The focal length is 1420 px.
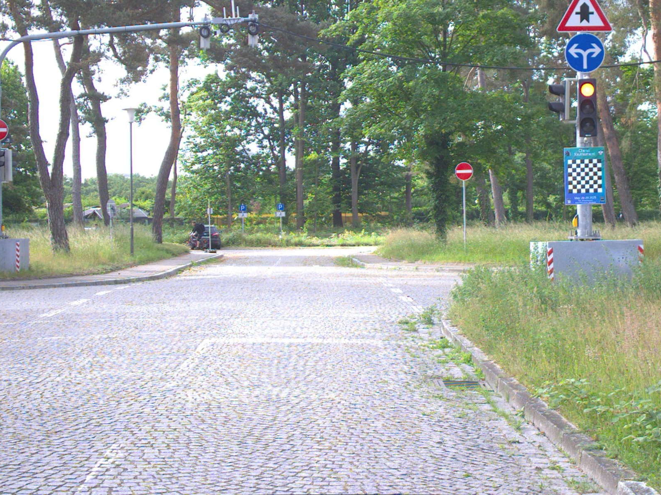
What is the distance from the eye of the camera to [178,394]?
1215cm

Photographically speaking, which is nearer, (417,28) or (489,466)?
(489,466)

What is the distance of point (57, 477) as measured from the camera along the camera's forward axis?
8392 mm

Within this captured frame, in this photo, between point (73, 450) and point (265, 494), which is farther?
point (73, 450)

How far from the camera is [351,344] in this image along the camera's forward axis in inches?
686

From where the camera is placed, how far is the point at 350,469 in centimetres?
874

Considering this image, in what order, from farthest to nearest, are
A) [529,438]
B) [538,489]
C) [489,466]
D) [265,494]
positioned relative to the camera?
[529,438] → [489,466] → [538,489] → [265,494]

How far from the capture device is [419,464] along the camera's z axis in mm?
9042

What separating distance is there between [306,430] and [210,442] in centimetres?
87

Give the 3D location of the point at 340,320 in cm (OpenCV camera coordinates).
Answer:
(15, 109, 2119)

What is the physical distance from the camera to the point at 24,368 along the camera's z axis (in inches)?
599

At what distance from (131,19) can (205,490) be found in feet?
110

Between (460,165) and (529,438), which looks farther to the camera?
(460,165)

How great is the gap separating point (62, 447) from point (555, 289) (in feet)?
30.7

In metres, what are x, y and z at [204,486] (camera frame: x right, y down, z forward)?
(-0.72, 1.36, 8.11)

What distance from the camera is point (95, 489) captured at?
26.1 ft

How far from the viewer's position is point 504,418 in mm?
11684

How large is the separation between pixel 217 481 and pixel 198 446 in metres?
0.95

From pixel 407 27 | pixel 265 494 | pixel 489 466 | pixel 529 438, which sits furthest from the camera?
pixel 407 27

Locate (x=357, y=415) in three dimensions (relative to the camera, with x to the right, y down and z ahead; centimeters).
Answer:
(21, 133, 1123)

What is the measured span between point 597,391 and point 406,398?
2.02 meters

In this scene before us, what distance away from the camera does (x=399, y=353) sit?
16379 millimetres

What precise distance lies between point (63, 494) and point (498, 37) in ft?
156
